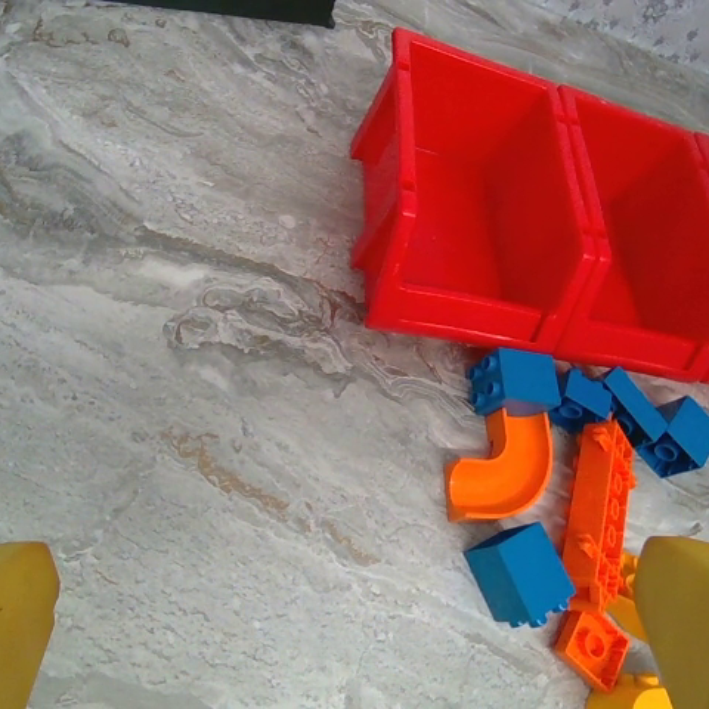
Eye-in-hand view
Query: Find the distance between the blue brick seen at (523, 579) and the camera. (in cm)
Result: It's roughly 28.2cm from the lens.
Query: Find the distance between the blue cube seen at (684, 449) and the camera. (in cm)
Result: It's roughly 35.3cm from the lens.
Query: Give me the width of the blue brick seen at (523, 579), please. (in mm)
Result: I'd estimate 42mm.
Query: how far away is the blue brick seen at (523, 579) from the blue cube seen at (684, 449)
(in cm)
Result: Somewhere around 15.1cm.
